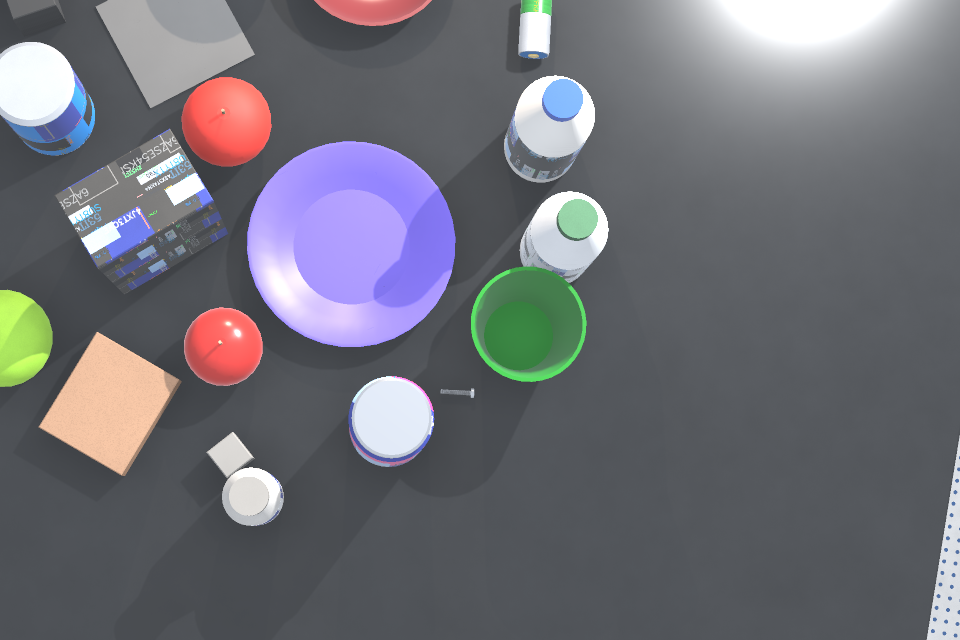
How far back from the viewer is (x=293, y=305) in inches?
60.16

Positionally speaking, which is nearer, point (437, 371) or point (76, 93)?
point (76, 93)

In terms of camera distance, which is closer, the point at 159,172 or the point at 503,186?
the point at 159,172

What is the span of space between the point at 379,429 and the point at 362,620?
208mm

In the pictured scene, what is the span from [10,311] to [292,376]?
0.23m

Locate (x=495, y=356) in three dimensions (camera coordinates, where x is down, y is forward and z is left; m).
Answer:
(0.030, 1.545, -0.013)

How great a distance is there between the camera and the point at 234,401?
5.023 ft

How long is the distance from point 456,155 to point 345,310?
0.16m

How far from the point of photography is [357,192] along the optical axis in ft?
5.09

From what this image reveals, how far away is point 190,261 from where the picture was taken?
1.54 meters

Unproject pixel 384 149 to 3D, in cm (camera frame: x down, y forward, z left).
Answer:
(-14.0, 154.0, 7.9)

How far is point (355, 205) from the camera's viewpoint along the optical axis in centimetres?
155.1

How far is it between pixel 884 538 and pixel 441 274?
428 mm

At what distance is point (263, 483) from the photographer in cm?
142.4

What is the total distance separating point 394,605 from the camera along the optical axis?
1521mm

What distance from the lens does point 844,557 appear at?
5.084ft

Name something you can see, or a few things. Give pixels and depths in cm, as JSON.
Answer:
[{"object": "plate", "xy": [351, 244], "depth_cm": 154.7}, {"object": "cup", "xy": [528, 324], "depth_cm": 155.0}]

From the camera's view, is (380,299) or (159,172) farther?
(380,299)
